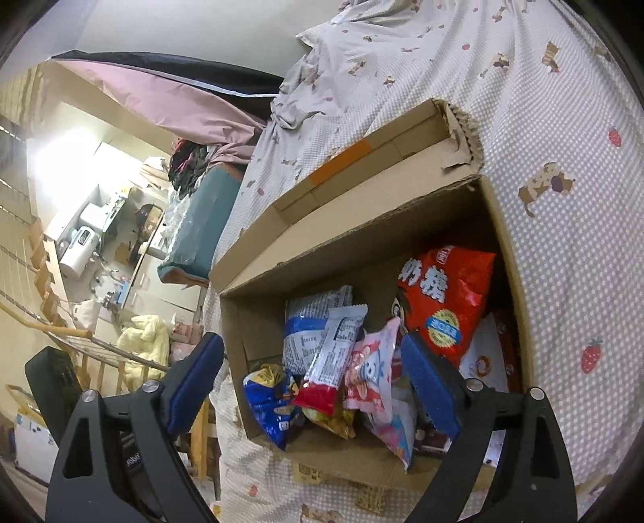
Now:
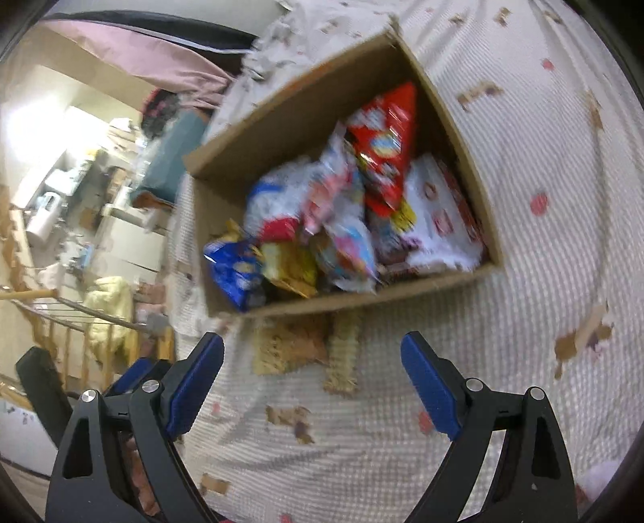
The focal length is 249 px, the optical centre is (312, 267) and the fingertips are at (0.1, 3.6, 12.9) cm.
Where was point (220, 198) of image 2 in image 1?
[250, 312]
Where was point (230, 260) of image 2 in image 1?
[268, 402]
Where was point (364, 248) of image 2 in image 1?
[403, 436]
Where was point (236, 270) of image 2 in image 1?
[275, 412]
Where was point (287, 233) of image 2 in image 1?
[326, 404]
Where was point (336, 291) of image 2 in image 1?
[373, 439]
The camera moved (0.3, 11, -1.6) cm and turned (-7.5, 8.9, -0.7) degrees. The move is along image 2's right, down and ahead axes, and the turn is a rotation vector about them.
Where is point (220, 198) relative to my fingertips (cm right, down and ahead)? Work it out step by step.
Same point in image 1: (250, 312)
Lens distortion: too large to triangulate
Depth: about 29.9 cm
Right of the camera: about -11.9 cm
Down from the camera: about -9.0 cm
From the fingertips = (right, down, depth) - fingertips = (-11.9, -9.0, 29.9) - (0.1, 3.6, 12.9) = (-12.0, -12.6, 17.0) cm
Between the fingers? no
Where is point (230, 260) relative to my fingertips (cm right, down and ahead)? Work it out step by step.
Same point in image 1: (268, 402)
Lens distortion: too large to triangulate
Depth: about 23.7 cm
Right of the camera: about -8.0 cm
Down from the camera: about -0.7 cm
From the fingertips = (right, down, depth) - fingertips = (-8.0, -0.7, 23.7) - (0.1, 3.6, 12.9) = (-8.1, -4.3, 10.8) cm
Between the fingers? no
